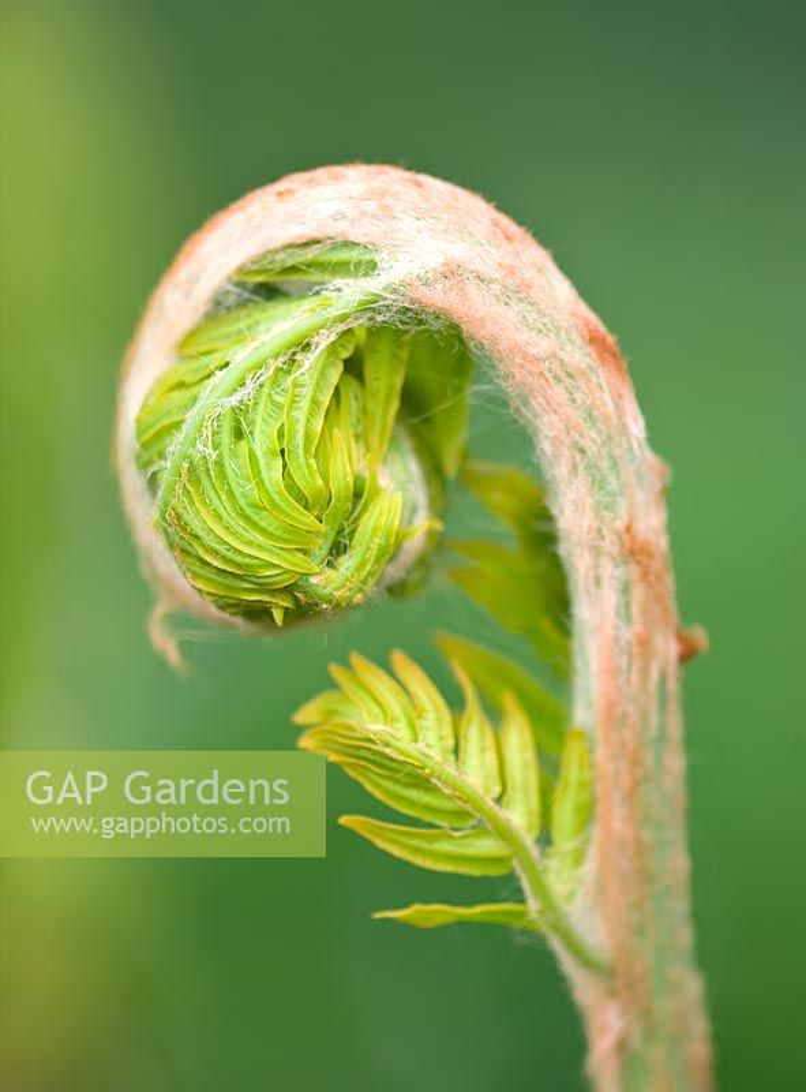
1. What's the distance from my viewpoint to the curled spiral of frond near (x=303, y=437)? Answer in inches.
Roughly 5.2 inches.
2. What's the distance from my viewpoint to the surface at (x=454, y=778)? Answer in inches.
Roughly 5.4 inches.
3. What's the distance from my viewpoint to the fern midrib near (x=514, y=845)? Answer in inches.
Roughly 5.5 inches.
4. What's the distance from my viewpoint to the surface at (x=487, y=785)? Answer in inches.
Roughly 5.5 inches.
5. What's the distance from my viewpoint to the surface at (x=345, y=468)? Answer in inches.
Roughly 5.3 inches.
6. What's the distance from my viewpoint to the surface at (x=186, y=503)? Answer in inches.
Roughly 5.2 inches.
